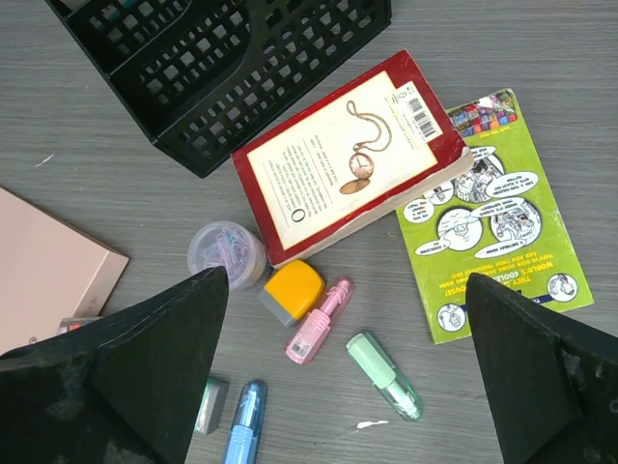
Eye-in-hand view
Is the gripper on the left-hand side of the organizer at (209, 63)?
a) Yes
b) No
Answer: b
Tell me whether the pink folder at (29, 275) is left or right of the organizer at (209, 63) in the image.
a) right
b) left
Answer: b
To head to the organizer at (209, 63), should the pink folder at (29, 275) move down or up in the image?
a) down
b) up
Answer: b
